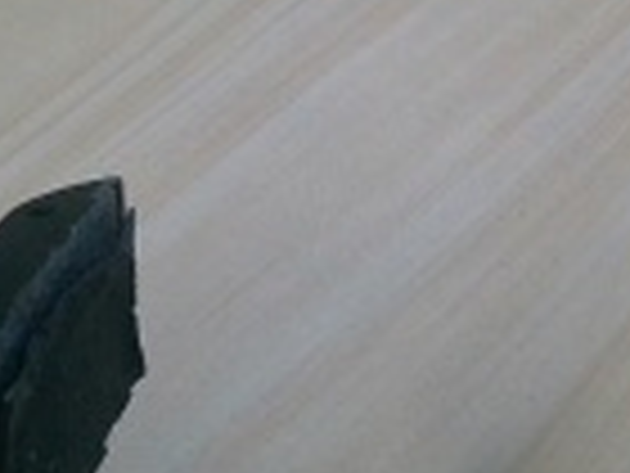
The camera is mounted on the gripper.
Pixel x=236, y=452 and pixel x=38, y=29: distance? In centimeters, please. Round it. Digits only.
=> 11
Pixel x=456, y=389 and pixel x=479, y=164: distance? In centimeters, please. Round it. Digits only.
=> 5
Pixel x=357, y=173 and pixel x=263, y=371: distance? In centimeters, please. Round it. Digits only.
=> 5
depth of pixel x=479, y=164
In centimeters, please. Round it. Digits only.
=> 20
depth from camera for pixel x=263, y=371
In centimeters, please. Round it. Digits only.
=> 18
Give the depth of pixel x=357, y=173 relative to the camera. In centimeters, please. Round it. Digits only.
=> 20
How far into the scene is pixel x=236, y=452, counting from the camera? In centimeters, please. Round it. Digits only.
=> 17
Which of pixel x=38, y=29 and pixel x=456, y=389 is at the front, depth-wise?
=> pixel x=456, y=389
